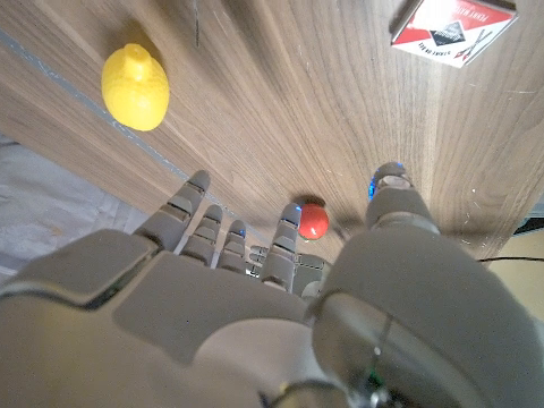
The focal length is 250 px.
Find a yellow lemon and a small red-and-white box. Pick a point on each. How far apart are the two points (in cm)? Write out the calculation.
Yellow lemon: pixel (136, 92), depth ≈ 21.8 cm
Small red-and-white box: pixel (449, 28), depth ≈ 16.1 cm
Gap across the image ≈ 22.5 cm
Depth gap = 21.8 - 16.1 = 5.7 cm
Total distance = √(gap across the image² + depth gap²) = √(22.5² + 5.7²) = 23.2 cm
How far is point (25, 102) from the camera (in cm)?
34.7
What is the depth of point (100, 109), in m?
0.325
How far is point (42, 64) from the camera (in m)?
0.276
